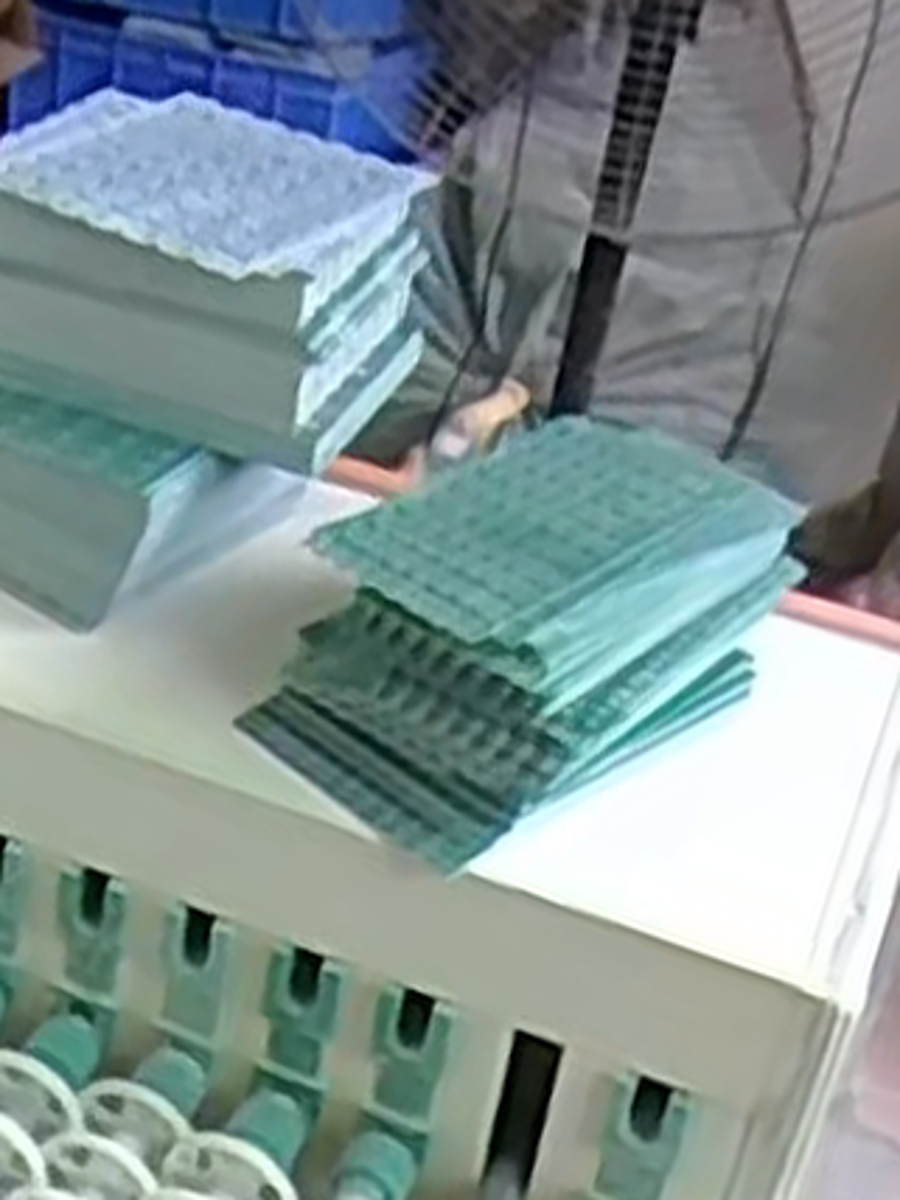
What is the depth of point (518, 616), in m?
0.624
